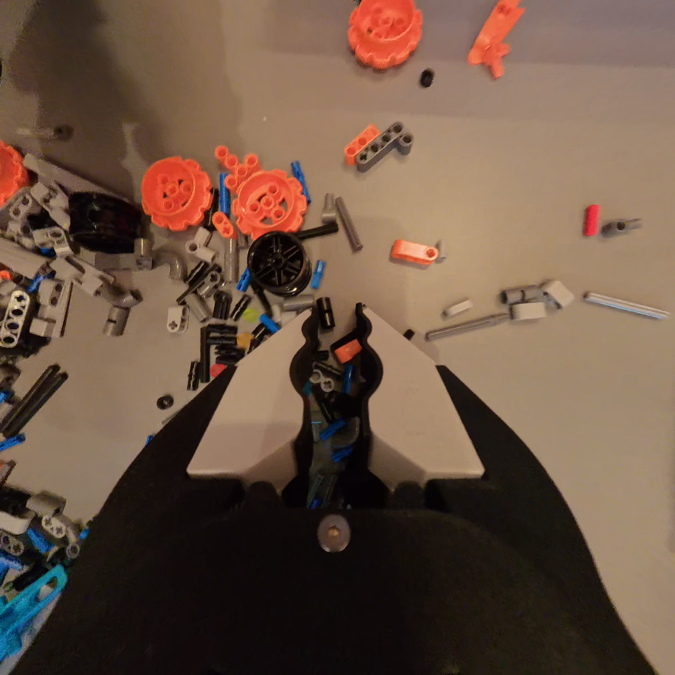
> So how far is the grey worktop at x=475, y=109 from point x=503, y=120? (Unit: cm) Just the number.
1.7
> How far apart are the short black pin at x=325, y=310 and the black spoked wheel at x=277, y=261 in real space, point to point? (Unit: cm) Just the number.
3.6
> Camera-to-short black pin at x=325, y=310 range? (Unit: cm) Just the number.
15.4
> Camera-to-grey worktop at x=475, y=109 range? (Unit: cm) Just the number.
16.0
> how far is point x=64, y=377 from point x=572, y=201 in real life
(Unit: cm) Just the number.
30.1
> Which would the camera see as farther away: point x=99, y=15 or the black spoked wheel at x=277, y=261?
point x=99, y=15
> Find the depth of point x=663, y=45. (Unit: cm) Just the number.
15.5
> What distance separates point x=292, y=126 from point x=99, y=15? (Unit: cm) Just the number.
14.3
